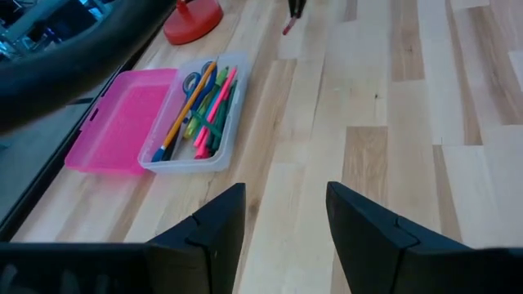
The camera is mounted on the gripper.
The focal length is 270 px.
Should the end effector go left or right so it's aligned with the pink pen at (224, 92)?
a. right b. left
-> b. left
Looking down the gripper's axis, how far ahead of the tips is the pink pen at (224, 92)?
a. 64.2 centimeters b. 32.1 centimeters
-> b. 32.1 centimeters
